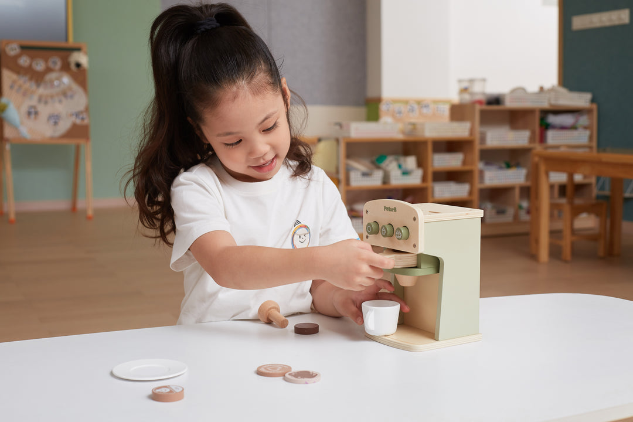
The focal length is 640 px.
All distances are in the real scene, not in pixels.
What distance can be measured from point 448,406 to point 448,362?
0.13 metres

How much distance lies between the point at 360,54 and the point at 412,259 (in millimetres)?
6177

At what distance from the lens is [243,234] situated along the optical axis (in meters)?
1.02

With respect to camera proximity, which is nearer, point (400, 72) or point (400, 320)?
point (400, 320)

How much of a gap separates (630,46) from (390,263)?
178 inches

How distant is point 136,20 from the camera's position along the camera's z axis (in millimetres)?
5957

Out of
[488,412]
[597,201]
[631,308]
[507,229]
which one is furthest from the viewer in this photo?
[507,229]

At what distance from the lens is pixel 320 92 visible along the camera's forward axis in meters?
6.59

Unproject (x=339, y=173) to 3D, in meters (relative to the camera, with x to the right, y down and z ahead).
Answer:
(0.15, -0.25, 4.25)

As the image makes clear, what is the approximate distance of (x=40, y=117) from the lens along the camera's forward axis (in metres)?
5.39

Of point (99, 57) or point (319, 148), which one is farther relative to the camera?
point (99, 57)

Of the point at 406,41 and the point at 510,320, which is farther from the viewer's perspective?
the point at 406,41

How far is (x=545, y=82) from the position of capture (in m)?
7.72

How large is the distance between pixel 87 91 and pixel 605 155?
4.22m

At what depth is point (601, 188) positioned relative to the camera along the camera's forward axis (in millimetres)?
4961

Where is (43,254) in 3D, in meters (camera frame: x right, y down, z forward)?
(-1.66, 0.26, 3.87)

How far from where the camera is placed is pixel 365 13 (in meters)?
6.68

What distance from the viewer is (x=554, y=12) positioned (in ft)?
24.8

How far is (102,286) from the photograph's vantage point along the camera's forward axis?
315 centimetres

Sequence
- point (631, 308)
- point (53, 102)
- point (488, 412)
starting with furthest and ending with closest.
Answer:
point (53, 102)
point (631, 308)
point (488, 412)

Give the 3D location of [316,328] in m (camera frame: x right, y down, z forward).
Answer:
(0.00, 0.15, 0.81)

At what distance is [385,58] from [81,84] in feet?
9.50

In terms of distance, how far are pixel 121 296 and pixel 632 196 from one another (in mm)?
3544
